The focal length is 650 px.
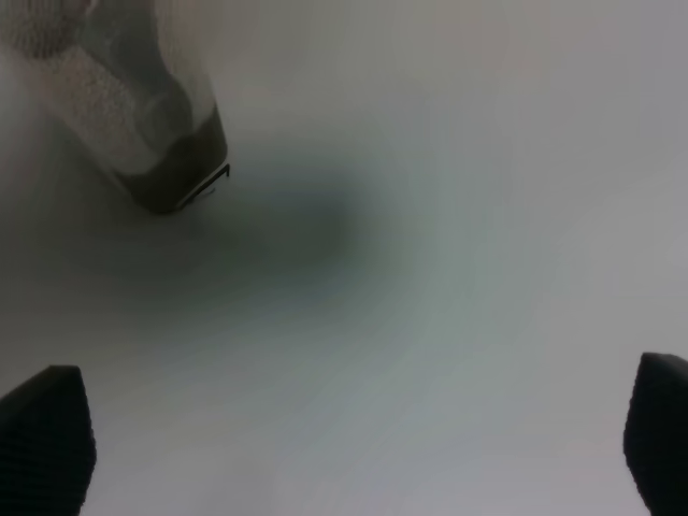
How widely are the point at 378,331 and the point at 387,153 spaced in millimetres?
67

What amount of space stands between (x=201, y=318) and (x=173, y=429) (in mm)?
37

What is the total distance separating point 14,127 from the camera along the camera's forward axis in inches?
9.08

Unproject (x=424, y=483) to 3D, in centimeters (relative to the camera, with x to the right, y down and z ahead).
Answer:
(2.7, 7.7, 22.5)

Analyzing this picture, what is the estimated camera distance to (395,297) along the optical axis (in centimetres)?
23.7

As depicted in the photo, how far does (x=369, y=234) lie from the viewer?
240 mm

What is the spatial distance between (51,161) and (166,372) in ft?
0.275

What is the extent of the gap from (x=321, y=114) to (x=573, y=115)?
9.9 centimetres

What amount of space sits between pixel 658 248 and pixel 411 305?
0.100 metres

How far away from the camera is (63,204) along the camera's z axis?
227 millimetres

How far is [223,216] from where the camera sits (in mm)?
234

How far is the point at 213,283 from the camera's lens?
229 mm

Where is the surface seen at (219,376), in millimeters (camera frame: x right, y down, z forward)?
(-43, 40, 223)

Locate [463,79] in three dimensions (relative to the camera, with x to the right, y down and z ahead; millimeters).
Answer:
(46, -70, 255)

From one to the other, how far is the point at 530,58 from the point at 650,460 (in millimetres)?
192

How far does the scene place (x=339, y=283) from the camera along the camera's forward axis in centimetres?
23.5

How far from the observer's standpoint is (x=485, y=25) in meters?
0.260

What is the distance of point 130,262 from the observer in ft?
0.744
